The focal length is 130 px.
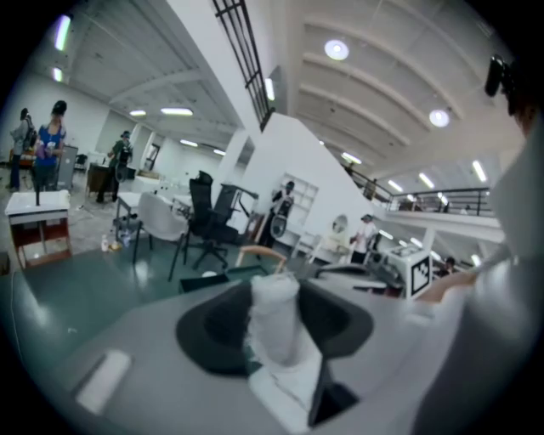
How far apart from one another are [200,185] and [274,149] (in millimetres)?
2516

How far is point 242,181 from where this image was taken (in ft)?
11.03

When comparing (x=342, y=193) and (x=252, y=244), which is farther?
(x=342, y=193)

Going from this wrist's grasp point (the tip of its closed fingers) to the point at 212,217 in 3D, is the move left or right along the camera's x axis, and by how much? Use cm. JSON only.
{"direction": "left", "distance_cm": 64.7}

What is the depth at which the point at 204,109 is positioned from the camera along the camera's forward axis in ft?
7.57

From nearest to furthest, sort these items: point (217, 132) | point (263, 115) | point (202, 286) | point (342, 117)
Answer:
point (202, 286) < point (263, 115) < point (217, 132) < point (342, 117)

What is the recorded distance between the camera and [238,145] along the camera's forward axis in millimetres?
2502

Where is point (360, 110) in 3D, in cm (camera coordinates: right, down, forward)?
(345.1, -426.0, 359.3)

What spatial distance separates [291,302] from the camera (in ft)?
0.26

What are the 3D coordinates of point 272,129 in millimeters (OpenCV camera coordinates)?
(-32, -2541, 3245)

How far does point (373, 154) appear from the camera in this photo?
221.28 inches

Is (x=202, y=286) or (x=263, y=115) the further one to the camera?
(x=263, y=115)

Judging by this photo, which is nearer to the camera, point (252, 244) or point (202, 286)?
point (202, 286)

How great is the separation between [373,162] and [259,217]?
26.175 feet

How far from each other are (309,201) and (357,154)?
6.20 metres

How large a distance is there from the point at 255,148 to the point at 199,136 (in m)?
3.14

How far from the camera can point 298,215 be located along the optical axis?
3.30 meters

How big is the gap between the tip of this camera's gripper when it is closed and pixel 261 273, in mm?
320

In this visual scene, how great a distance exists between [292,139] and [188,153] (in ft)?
16.81

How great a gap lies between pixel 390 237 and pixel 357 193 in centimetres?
530.7

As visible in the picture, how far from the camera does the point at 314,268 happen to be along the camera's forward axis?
9.242 ft

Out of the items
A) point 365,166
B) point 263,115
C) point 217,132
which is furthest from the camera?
point 365,166

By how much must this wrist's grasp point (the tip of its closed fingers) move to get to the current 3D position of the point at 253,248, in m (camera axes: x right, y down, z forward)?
(-0.153, 0.169, 0.807)

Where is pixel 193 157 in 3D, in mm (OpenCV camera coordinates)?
(-3827, -2903, 5221)

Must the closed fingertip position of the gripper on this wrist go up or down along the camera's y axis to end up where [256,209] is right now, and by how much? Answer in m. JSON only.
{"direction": "up", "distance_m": 0.284}

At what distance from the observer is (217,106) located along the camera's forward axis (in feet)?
7.01

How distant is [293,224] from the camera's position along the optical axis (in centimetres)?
300.8
